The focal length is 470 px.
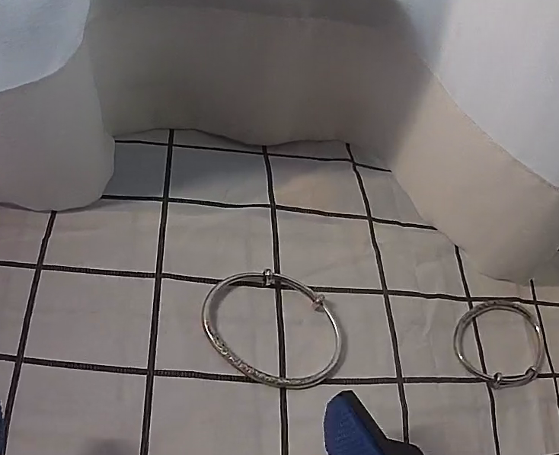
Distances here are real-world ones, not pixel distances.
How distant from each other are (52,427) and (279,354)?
8.5 centimetres

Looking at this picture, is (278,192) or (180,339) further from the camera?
(278,192)

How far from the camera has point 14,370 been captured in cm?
13.7

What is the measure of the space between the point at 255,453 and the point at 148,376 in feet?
0.15

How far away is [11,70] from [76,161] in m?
0.05

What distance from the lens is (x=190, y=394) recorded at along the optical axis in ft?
0.49

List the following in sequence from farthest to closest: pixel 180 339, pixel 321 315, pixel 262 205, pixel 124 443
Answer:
pixel 262 205, pixel 321 315, pixel 180 339, pixel 124 443

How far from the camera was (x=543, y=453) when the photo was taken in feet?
0.56

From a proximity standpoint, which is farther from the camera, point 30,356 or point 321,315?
point 321,315

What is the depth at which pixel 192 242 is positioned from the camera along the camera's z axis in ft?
0.62

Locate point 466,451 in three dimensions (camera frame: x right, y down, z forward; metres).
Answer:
(0.080, 0.084, 0.162)

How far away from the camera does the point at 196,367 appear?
6.16 inches

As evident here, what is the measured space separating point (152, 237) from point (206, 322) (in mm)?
44

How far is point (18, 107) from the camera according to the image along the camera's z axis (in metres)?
0.14

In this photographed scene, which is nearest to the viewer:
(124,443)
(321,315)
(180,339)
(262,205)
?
(124,443)

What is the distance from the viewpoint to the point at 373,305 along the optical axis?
192 mm

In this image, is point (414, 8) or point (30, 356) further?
point (414, 8)

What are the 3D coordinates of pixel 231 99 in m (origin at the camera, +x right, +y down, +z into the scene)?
(-0.021, -0.061, 0.219)

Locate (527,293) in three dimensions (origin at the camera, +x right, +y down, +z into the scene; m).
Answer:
(0.133, 0.030, 0.221)

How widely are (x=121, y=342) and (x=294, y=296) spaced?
2.74 inches

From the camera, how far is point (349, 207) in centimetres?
22.2

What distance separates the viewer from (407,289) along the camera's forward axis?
201mm

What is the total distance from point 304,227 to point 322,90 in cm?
6.9
